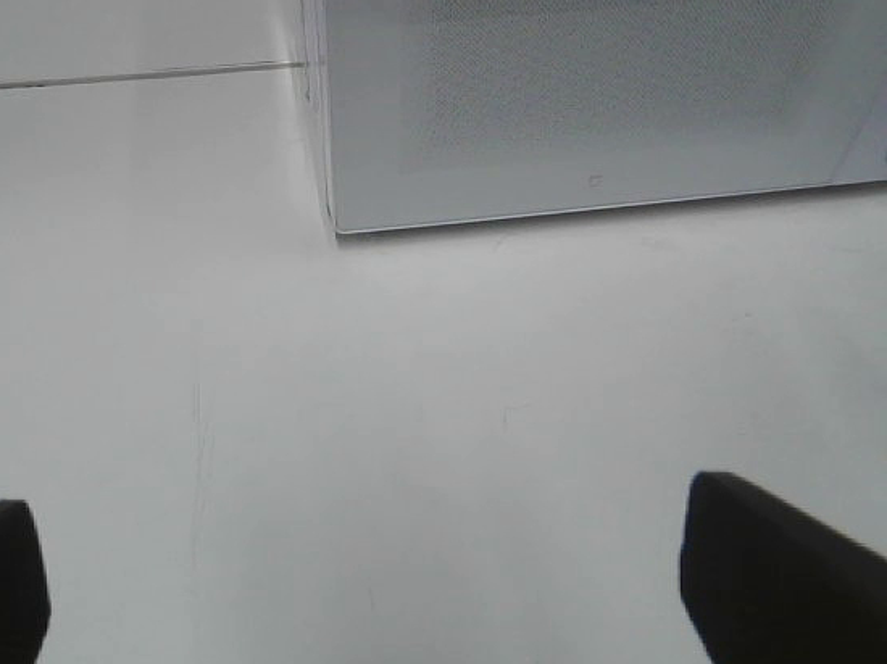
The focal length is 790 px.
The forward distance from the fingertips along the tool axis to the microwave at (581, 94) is 36.9 centimetres.
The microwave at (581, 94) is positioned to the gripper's right.
